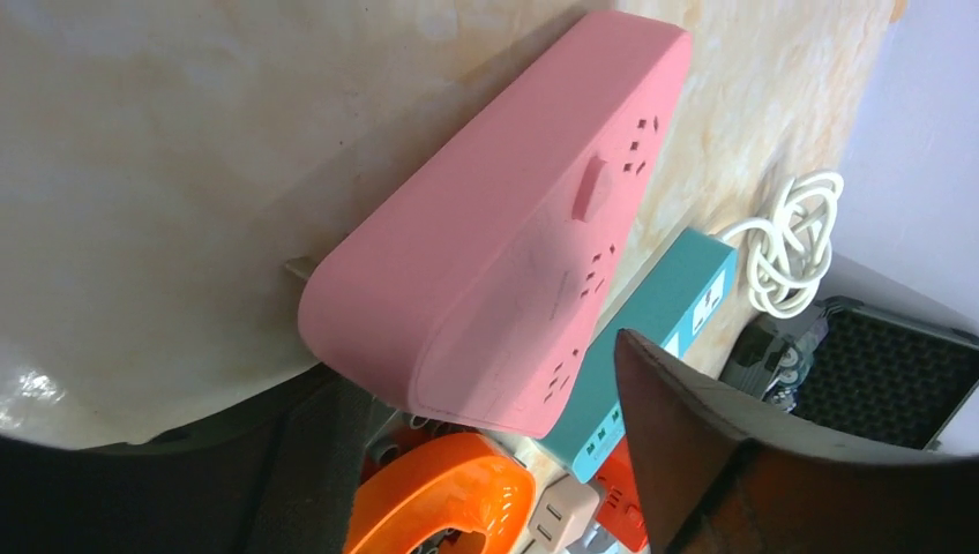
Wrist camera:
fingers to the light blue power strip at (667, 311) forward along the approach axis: 3.2 inches
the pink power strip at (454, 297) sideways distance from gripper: Left: 0.3 inches
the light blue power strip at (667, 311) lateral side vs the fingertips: Right
